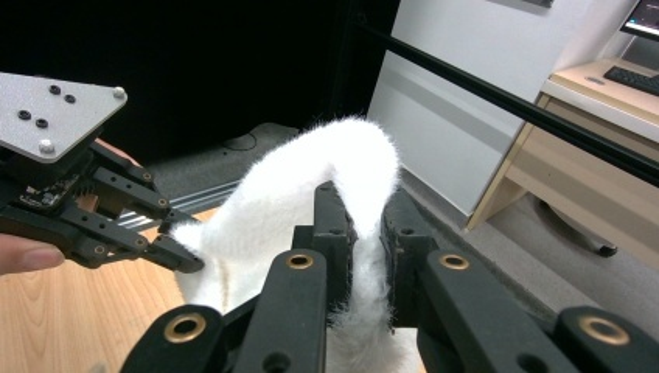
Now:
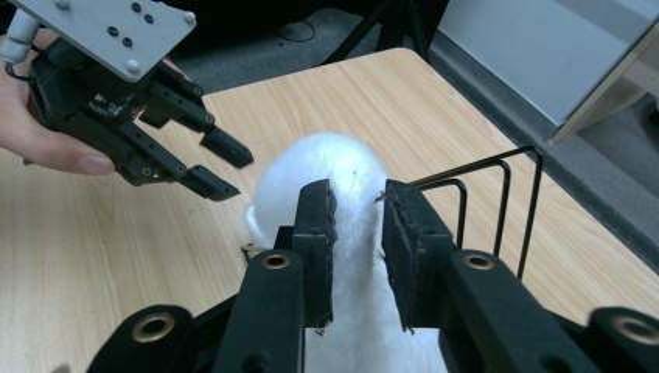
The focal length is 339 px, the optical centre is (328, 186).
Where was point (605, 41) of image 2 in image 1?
[486, 150]
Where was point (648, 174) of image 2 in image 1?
[546, 253]
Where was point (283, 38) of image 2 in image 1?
[227, 147]
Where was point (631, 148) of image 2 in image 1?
[531, 231]
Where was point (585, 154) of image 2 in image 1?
[494, 239]
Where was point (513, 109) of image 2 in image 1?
[432, 203]
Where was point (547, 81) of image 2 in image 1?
[453, 180]
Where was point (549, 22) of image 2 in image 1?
[445, 135]
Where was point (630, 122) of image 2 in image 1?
[526, 208]
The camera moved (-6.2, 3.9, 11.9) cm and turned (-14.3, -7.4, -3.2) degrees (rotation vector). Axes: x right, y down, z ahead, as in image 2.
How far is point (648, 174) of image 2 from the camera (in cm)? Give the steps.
In image 1: (546, 253)
Lens distortion: small
Corrected for the turn = (546, 253) rotated by (14.3, 7.4, 3.2) degrees = (605, 184)
Disparity in x = 605 - 648 = -43 px
Pixels from centre = 605 - 328 = 277 px
Depth = (focal length * move right - pixels from centre * move ahead) / disparity = (339 * (-6.2) - 277 * 11.9) / (-43) = (-2101.8 - 3296.3) / (-43) = -5398.1 / (-43) = 125.5 cm
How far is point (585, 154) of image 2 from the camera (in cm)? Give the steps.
In image 1: (494, 239)
Lens distortion: small
Corrected for the turn = (494, 239) rotated by (14.3, 7.4, 3.2) degrees = (549, 166)
Disparity in x = 549 - 585 = -36 px
Pixels from centre = 549 - 328 = 221 px
Depth = (focal length * move right - pixels from centre * move ahead) / disparity = (339 * (-6.2) - 221 * 11.9) / (-36) = (-2101.8 - 2629.9) / (-36) = -4731.7 / (-36) = 131.4 cm
